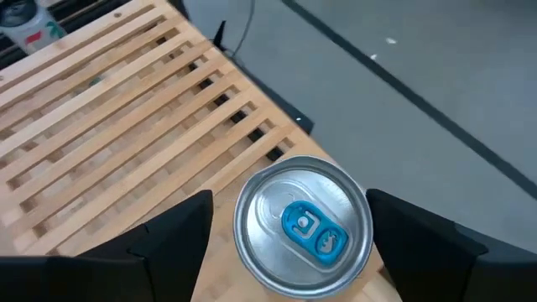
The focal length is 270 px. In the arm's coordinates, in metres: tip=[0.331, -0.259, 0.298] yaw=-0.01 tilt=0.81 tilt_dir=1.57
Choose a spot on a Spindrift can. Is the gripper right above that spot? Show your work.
Spindrift can: at (303, 222)
Where the gripper would land: (291, 199)
Error right in the image ≈ 0.003 m
Error up in the image ≈ -0.012 m
Image right, in the arm's axes = (cos(yaw), sin(yaw)) = (cos(-0.01), sin(-0.01)) = (1.000, -0.010)
Image up, in the arm's axes = (-sin(yaw), cos(yaw)) = (0.010, 1.000)
Move = error right · image right + error up · image up = 0.003 · (1.000, -0.010) + (-0.012) · (0.010, 1.000) = (0.003, -0.012) m
Goal = tip + move = (0.331, -0.259) + (0.003, -0.012) = (0.334, -0.271) m
Distance to move = √(0.003² + (-0.012)²) = 0.012 m
Lined up (within 0.02 m)? 0.012 < 0.02, so yes
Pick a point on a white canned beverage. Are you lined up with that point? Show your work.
White canned beverage: at (28, 24)
Where the gripper would land: (291, 199)
Error right in the image ≈ -0.311 m
Error up in the image ≈ 0.261 m
Image right, in the arm's axes = (cos(yaw), sin(yaw)) = (cos(-0.01), sin(-0.01)) = (1.000, -0.010)
Image up, in the arm's axes = (-sin(yaw), cos(yaw)) = (0.010, 1.000)
Move = error right · image right + error up · image up = -0.311 · (1.000, -0.010) + 0.261 · (0.010, 1.000) = (-0.308, 0.264) m
Goal = tip + move = (0.331, -0.259) + (-0.308, 0.264) = (0.023, 0.005) m
Distance to move = √((-0.308)² + 0.264²) = 0.406 m
Lined up (within 0.02 m)? 0.406 ≥ 0.02, so no
